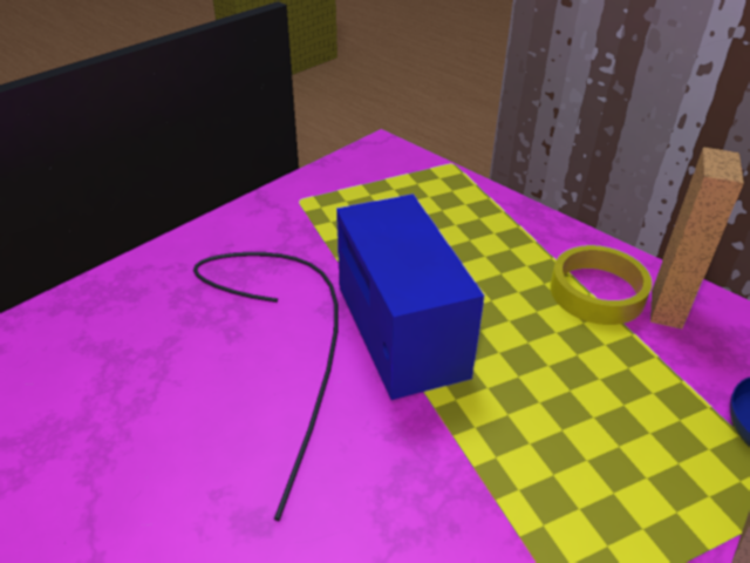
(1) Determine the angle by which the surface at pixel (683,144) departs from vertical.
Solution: 0 deg
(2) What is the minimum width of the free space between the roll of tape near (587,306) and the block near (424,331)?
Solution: 12 cm
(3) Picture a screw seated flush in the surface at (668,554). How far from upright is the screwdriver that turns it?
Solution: 0 deg
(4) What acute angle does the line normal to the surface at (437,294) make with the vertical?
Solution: 0 deg
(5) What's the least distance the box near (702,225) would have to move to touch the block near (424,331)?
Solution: 19 cm
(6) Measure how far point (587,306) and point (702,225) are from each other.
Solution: 12 cm
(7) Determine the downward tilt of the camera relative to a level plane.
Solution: 40 deg
